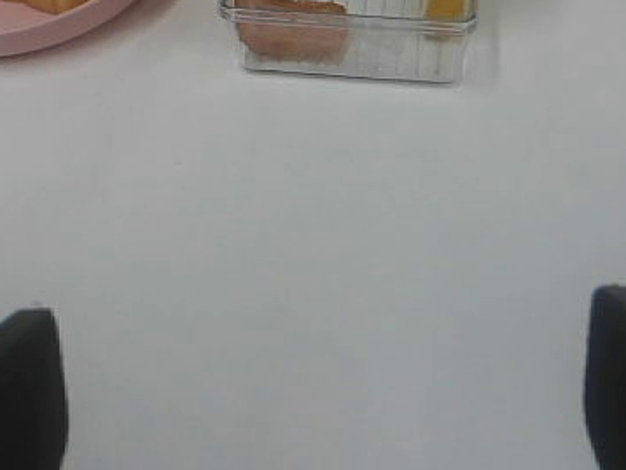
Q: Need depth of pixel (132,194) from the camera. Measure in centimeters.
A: 43.2 cm
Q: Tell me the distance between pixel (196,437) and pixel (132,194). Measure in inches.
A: 5.1 in
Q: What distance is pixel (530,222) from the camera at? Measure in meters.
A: 0.413 m
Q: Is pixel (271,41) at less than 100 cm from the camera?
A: yes
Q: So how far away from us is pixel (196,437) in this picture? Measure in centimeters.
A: 36.5 cm
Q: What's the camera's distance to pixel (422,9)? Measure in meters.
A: 0.482 m
